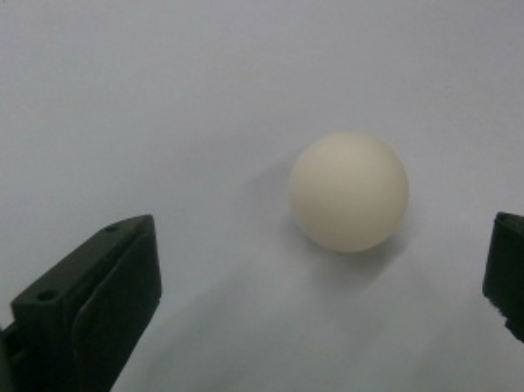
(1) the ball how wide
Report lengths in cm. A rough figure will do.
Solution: About 4 cm, judging by the image.
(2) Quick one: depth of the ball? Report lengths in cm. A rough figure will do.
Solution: Roughly 11 cm.
